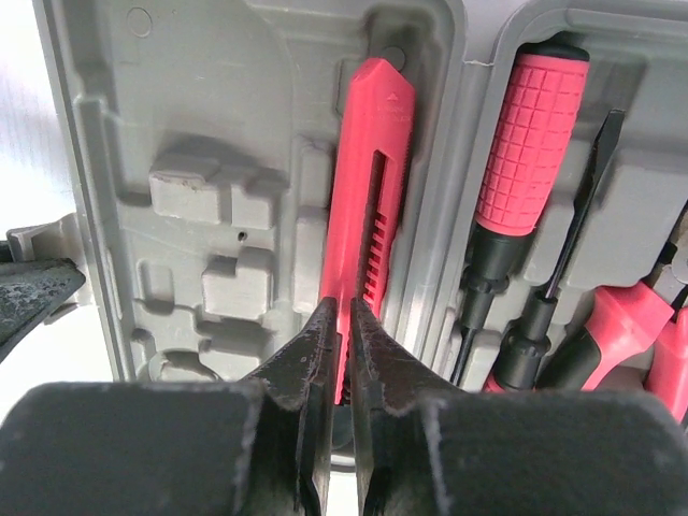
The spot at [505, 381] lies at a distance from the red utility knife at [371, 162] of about 4.1 inches.
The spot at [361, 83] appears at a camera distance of 4.7 inches.
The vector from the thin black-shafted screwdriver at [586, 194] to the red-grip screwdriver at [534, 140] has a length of 1.2 inches.
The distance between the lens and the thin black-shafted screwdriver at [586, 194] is 5.3 inches.
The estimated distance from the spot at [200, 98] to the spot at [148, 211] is 1.9 inches.
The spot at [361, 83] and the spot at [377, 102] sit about 0.3 inches from each other.
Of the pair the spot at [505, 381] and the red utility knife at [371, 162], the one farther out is the spot at [505, 381].
